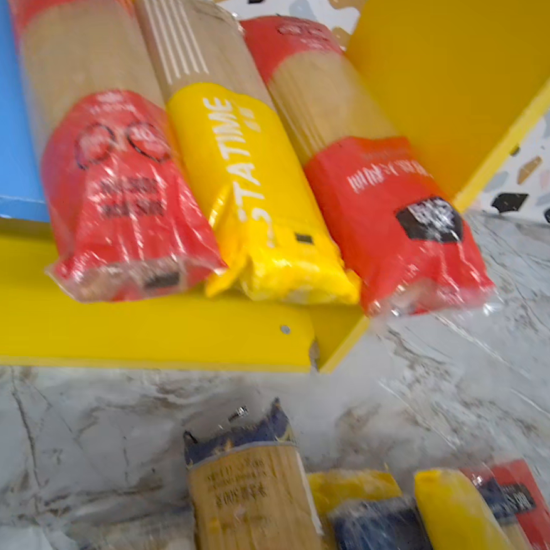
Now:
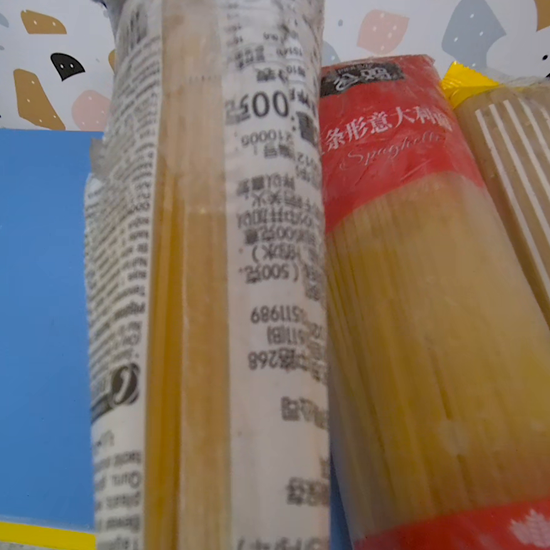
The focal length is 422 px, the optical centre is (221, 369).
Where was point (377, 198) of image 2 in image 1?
[63, 3]
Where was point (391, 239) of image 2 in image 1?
[68, 20]
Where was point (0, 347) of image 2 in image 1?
out of view
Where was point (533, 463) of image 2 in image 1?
[117, 86]
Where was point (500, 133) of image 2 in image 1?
[154, 6]
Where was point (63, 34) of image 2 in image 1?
out of view
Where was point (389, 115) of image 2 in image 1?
out of view
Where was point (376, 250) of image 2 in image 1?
[58, 23]
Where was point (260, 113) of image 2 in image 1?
out of view
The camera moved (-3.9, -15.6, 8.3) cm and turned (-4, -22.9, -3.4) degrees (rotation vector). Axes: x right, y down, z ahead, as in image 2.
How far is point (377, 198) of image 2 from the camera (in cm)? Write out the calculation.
In image 1: (63, 3)
Lens distortion: small, but non-square pixels can throw off triangulation
Estimated depth: about 15.9 cm
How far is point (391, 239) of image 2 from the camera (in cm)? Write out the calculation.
In image 1: (68, 20)
Lens distortion: small, but non-square pixels can throw off triangulation
Estimated depth: about 14.9 cm
